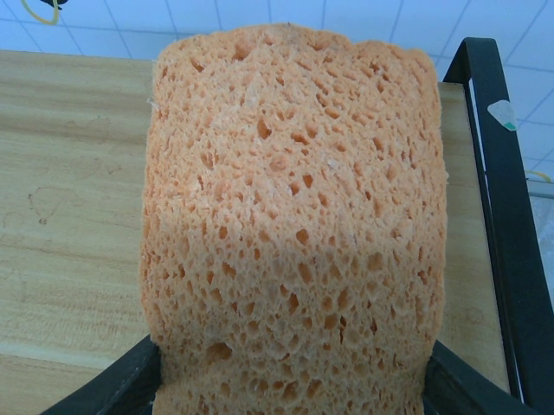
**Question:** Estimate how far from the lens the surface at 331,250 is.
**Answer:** About 6.8 cm.

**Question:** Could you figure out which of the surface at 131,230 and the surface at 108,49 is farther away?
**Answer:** The surface at 108,49.

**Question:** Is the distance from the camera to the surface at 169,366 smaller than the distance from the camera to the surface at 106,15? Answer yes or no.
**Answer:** Yes.

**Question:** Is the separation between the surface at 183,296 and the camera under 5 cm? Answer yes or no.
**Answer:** No.

